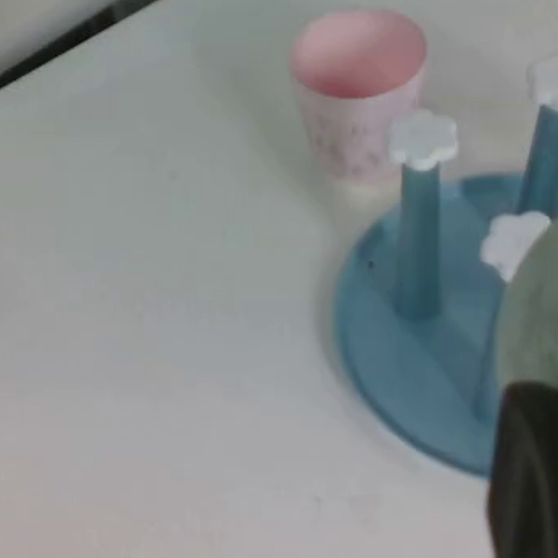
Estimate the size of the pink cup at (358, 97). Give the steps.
Real span ~ 9.9 cm
Edge pixels: (358, 10), (358, 181)
Apparent span = 181 - 10 = 171 px
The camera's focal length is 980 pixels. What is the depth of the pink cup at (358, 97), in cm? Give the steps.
Distance = focal length * real span / apparent span = 980 * 9.9 / 171 = 56.7 cm
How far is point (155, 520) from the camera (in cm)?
48.2
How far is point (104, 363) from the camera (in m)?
0.54
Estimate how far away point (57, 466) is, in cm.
50.9
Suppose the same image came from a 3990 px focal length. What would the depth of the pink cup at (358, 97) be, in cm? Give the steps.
Distance = focal length * real span / apparent span = 3990 * 9.9 / 171 = 231.0 cm
